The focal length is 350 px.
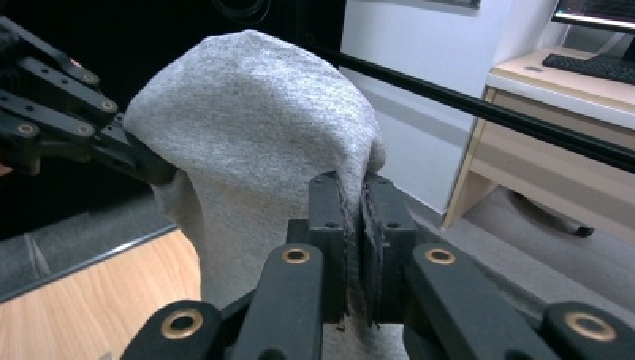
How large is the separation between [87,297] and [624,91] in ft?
4.781

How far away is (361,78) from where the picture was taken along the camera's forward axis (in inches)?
63.02

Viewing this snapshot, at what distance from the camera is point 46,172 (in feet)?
4.069

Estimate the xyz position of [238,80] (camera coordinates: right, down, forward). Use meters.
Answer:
(-0.027, -0.034, 0.118)

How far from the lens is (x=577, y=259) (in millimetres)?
1429

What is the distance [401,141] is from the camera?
1564 mm

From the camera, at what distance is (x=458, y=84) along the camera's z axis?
1278 millimetres

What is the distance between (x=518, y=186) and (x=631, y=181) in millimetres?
319

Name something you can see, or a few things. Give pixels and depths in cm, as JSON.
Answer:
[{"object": "fabric", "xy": [254, 124], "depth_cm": 11.6}, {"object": "desk", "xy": [569, 91], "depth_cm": 104.1}]

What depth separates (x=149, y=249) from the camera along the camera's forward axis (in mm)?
590

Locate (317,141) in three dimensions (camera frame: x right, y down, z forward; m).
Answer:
(0.000, -0.011, 0.102)

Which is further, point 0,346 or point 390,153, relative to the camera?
point 390,153

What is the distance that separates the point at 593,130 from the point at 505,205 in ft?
2.475

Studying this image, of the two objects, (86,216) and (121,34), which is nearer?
(121,34)

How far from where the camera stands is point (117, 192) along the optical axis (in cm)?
147.8

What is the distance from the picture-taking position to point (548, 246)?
4.877 feet

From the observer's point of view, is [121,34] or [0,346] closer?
[0,346]

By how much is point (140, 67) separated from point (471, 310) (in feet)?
4.206
